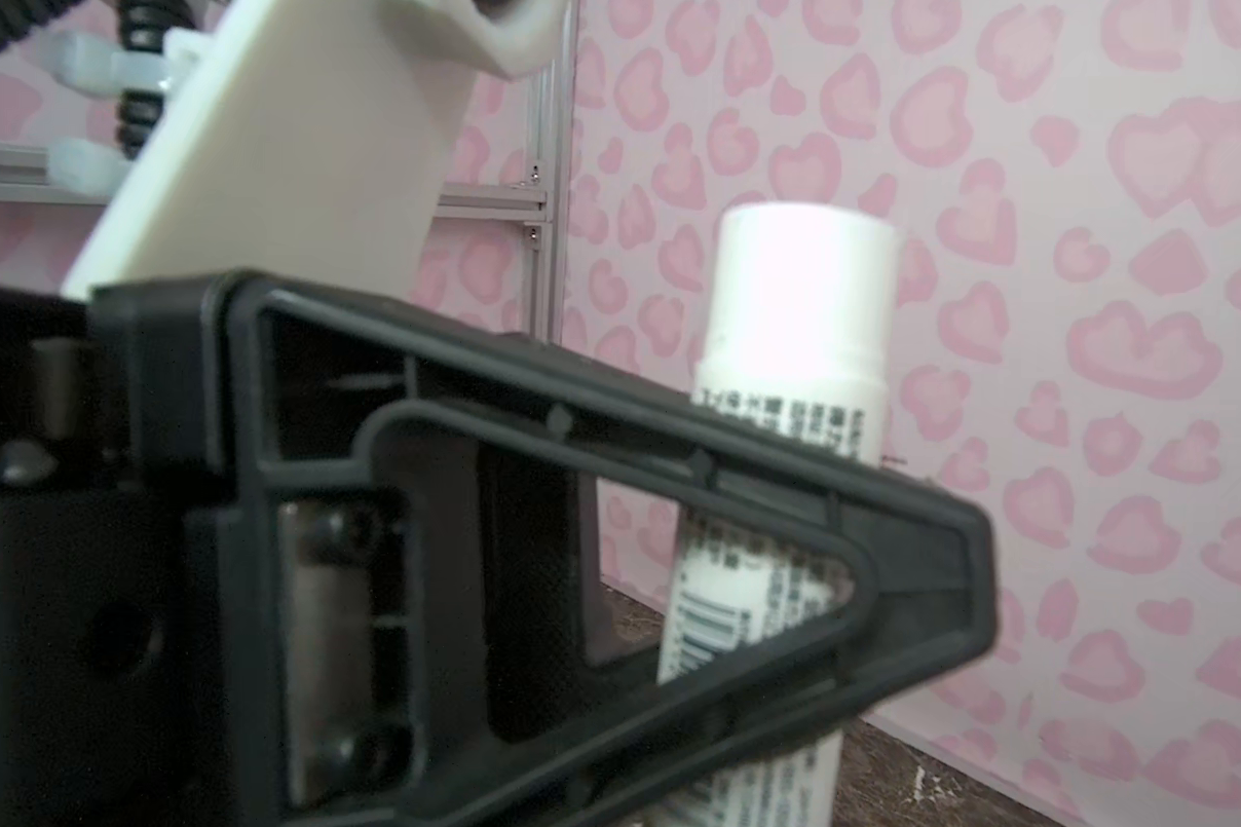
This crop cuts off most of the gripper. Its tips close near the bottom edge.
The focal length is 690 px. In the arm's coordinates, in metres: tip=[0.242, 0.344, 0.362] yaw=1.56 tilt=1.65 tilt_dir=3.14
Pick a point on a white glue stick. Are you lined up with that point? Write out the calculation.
White glue stick: at (804, 272)
Where the gripper would land if lowered vertically: (712, 826)
Gap right in the picture: about 0.003 m
Gap up in the picture: about 0.013 m
Picture right, in the arm's axes = (cos(yaw), sin(yaw)) = (cos(1.56), sin(1.56)) = (0.011, 1.000)
Picture up, in the arm's axes = (-sin(yaw), cos(yaw)) = (-1.000, 0.011)
Move = gap right * picture right + gap up * picture up = 0.003 * (0.011, 1.000) + 0.013 * (-1.000, 0.011) = (-0.013, 0.003) m
New position = tip + move = (0.242, 0.344) + (-0.013, 0.003) = (0.229, 0.347) m
Length of the move = sqrt((-0.013)^2 + 0.003^2) = 0.013 m
Lined up (within 0.02 m)? 0.013 < 0.02, so yes
